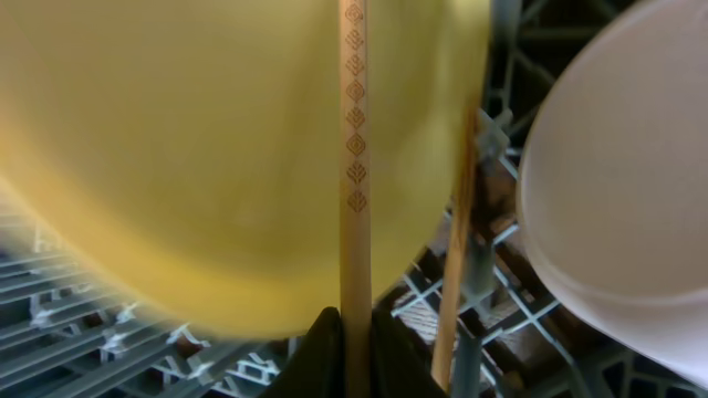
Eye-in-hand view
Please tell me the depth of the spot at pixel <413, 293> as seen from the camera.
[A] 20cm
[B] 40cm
A
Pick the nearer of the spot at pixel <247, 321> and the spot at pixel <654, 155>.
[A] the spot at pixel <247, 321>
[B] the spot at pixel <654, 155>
B
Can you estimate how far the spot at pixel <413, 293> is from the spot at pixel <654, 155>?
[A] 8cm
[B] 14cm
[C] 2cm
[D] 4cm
B
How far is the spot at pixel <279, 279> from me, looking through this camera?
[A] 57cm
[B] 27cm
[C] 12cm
C
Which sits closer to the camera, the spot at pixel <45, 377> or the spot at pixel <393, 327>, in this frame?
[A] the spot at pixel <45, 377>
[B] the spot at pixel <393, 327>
B
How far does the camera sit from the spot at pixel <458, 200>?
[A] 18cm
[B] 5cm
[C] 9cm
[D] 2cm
A
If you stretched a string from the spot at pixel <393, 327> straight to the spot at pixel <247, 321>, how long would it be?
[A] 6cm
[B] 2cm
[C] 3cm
A
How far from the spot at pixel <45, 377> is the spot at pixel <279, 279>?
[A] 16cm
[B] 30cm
B
